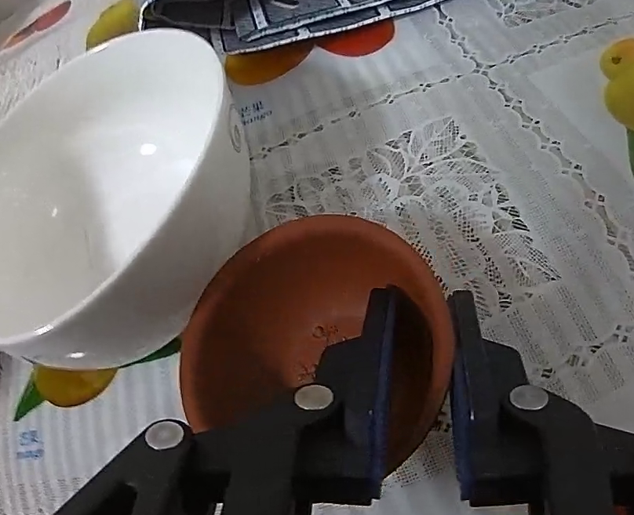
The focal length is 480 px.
The spot at x=67, y=366 or the spot at x=479, y=70: which one is nearer the camera?
The spot at x=67, y=366.
The spot at x=607, y=5 or the spot at x=509, y=369: which one is nearer the camera?
The spot at x=509, y=369.
For this image, determine the depth of the spot at x=271, y=106. A rough figure will do.
20 cm.
Distance of the spot at x=239, y=46 from the lens? A rough figure will do.
20 cm.
Find the depth of the spot at x=274, y=110. A rough figure will do.
20 cm.
Can you estimate how far the spot at x=509, y=369 is from the spot at x=274, y=110? A rough figure will do.
15 cm.
How far is the spot at x=239, y=46 from the spot at x=67, y=366? A rough figure will do.
15 cm.
what's the real distance the spot at x=607, y=5 to the spot at x=479, y=70
A rough figure will do.
8 cm.
